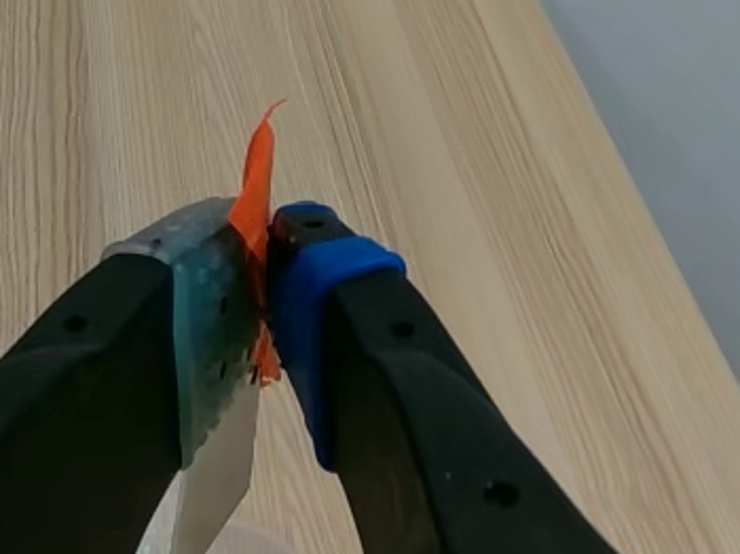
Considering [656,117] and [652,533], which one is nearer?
[652,533]

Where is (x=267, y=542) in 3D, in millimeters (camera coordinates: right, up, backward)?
(-51, -131, -418)

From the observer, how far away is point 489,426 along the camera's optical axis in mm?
75

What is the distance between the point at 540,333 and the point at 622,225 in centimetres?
12.9

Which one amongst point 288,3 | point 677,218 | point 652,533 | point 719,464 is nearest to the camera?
point 652,533

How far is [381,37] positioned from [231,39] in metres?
0.12

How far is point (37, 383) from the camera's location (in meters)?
0.08

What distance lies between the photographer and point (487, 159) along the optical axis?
60.7 centimetres

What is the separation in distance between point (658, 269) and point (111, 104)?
397 millimetres

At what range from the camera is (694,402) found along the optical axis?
1.799 ft

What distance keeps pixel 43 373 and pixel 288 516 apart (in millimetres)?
371

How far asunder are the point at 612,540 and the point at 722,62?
510mm

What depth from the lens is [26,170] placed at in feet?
1.59

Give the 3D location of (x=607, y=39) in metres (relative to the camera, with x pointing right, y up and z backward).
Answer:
(0.236, 0.236, -0.813)

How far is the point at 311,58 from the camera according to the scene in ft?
1.99

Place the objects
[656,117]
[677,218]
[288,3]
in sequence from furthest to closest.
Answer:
[677,218] > [656,117] > [288,3]

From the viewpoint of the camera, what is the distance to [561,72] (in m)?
0.69

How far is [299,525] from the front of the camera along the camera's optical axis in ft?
1.41

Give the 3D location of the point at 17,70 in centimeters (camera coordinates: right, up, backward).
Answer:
(-22.9, 13.4, -52.0)

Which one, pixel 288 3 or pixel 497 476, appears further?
pixel 288 3

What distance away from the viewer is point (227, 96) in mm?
562

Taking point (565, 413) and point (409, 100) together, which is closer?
point (565, 413)

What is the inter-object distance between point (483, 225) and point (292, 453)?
0.708 feet
